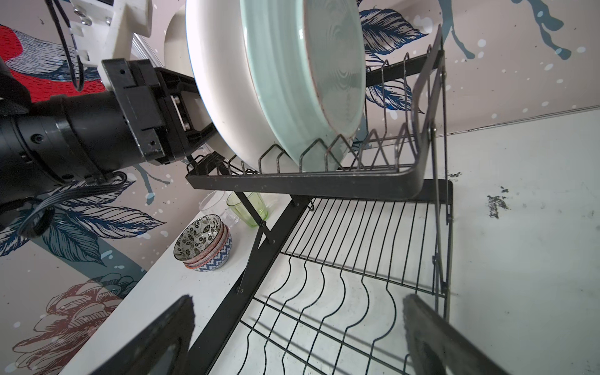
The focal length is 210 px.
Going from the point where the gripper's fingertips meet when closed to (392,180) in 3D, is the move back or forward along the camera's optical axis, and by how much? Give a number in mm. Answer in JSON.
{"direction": "forward", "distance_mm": 24}

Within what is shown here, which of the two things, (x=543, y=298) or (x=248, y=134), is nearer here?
(x=248, y=134)

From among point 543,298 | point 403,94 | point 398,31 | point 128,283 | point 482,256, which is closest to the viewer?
point 543,298

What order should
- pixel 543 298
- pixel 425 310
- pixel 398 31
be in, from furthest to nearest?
pixel 398 31, pixel 543 298, pixel 425 310

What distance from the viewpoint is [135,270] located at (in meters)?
0.665

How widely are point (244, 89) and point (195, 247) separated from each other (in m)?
0.471

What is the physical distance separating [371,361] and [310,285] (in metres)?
0.127

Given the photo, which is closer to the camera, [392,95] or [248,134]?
[248,134]

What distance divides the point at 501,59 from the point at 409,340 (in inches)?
22.61

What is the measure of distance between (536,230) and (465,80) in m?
0.331

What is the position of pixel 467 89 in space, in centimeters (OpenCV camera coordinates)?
(37.8, -20.0, 47.2)

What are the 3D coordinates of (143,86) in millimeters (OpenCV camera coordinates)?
(-108, -64, 146)

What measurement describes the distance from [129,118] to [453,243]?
407 millimetres

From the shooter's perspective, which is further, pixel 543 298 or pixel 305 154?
pixel 543 298

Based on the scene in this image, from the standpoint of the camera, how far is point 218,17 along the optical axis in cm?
12.5

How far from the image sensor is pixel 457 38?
43.0cm

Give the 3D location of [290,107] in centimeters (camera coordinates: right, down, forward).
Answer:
(-0.5, -4.5, 13.0)

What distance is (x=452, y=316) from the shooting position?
0.827 ft

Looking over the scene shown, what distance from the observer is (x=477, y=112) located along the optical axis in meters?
0.488

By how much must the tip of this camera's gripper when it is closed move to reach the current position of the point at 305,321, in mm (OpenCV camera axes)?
(11, 140, 218)

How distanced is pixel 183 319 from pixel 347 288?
0.922 ft

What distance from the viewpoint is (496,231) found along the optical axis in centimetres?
30.3

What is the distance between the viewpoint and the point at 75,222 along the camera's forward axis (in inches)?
22.33

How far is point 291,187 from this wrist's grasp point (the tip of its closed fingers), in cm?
8.1

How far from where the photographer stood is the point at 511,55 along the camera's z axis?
41.3cm

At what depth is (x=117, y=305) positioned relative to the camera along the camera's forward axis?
0.621 metres

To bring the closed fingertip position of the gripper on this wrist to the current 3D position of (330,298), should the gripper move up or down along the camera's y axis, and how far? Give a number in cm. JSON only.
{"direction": "down", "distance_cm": 11.2}
